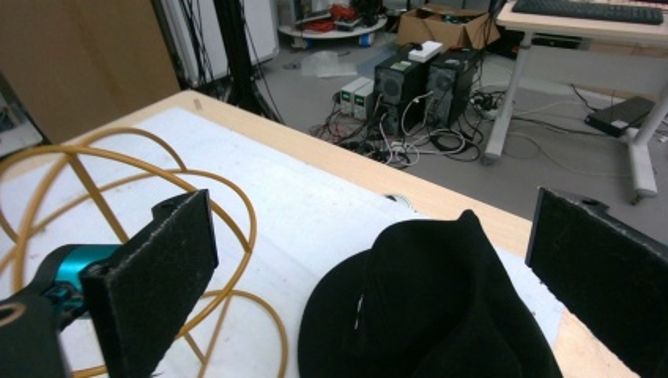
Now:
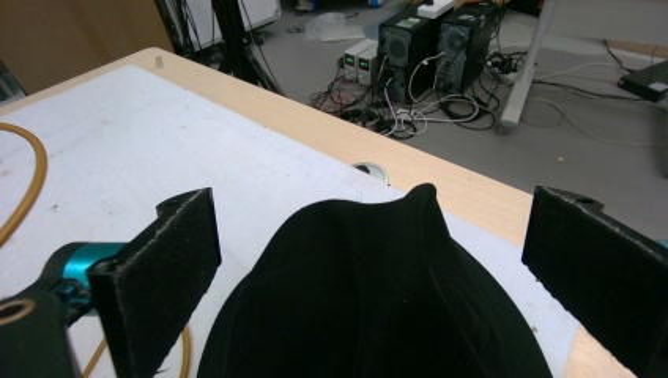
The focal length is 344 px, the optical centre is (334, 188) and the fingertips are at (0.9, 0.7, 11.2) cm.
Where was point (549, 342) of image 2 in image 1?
[544, 322]
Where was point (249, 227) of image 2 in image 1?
[311, 244]
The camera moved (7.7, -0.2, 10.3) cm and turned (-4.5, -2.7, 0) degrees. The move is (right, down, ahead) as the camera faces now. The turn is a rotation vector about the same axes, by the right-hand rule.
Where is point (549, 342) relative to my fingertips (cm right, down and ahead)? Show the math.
In image 1: (544, 322)
Lens distortion: small
Corrected for the turn = (544, 322) rotated by (4.5, 2.7, 0) degrees = (561, 295)
Parallax in y = 295 − 342 = -47 px
Pixels from centre = 295 − 188 = 107 px
Depth = (focal length × move down − pixels from centre × move ahead) ÷ parallax = (344 × (-0.2) − 107 × 10.3) ÷ (-47) = (-68.8 − 1102.1) ÷ (-47) = -1170.9 ÷ (-47) = 24.9 cm
Right of the camera ≈ 15.7 cm
Down from the camera ≈ 11.3 cm
Offset = (right, down, depth) − fingertips = (15.7, 11.3, 24.9) − (0.9, 0.7, 11.2) = (14.8, 10.6, 13.7) cm
Between the fingers? no
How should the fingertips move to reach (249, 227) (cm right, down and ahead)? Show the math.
In image 1: (311, 244)
Lens distortion: small
Corrected for the turn = (311, 244) rotated by (4.5, 2.7, 0) degrees = (327, 216)
Parallax in x = 327 − 249 = 78 px
Pixels from centre = 327 − 334 = -7 px
Depth = (focal length × move right − pixels from centre × move ahead) ÷ parallax = (344 × 7.7 − (-7) × 10.3) ÷ 78 = (2648.8 − (-72.1)) ÷ 78 = 2720.9 ÷ 78 = 34.9 cm
Right of the camera = (x − centre x) × depth ÷ focal length = (249 − 334) × 34.9 ÷ 344 = -8.6 cm
Down from the camera = (y − centre y) × depth ÷ focal length = (227 − 188) × 34.9 ÷ 344 = 4.0 cm
Offset = (right, down, depth) − fingertips = (-8.6, 4.0, 34.9) − (0.9, 0.7, 11.2) = (-9.5, 3.3, 23.7) cm
Between the fingers? no
